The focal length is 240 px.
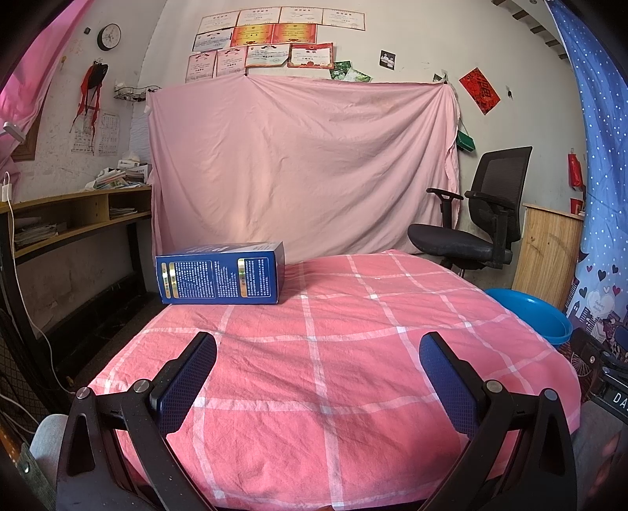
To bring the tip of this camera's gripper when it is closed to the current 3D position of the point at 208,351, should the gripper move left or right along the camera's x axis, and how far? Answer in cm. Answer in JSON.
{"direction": "left", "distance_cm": 4.8}

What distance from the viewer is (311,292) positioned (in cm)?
36.2

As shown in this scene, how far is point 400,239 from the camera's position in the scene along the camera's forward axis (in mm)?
1358

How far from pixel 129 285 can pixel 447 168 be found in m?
2.145

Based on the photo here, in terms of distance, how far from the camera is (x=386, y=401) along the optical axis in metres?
0.174

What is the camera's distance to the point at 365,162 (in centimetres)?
124.8

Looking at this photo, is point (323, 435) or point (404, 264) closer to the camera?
point (323, 435)

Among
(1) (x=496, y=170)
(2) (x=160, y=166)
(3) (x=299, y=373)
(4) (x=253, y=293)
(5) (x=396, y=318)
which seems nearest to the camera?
(3) (x=299, y=373)

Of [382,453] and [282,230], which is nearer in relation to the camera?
[382,453]

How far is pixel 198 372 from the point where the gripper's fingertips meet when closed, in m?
0.067

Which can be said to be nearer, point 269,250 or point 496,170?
point 269,250

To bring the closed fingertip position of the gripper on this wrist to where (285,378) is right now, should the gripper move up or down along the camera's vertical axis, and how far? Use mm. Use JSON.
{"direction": "down", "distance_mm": 64}

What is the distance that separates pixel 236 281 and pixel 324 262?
230 mm

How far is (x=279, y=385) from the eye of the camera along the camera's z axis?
0.604 feet

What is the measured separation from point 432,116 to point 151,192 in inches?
66.09

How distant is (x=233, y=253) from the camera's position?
30.4 centimetres

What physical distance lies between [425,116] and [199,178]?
54.79 inches

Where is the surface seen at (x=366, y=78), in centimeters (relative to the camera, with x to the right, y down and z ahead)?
(30.8, -112.0, 110.6)

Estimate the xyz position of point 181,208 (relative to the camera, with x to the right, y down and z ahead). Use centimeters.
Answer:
(-74.9, -32.1, 118.7)

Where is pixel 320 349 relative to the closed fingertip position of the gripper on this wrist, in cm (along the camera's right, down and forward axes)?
(0.6, 5.2, 10.8)

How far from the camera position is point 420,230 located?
1066 mm

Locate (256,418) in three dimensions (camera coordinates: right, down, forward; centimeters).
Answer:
(-4.4, 11.5, 15.1)

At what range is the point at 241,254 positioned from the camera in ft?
1.001

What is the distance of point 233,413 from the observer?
0.500ft

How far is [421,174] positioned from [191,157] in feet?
4.369

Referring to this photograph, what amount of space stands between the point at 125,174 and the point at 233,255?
1.158 m

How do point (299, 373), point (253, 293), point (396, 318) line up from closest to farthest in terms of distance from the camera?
1. point (299, 373)
2. point (396, 318)
3. point (253, 293)
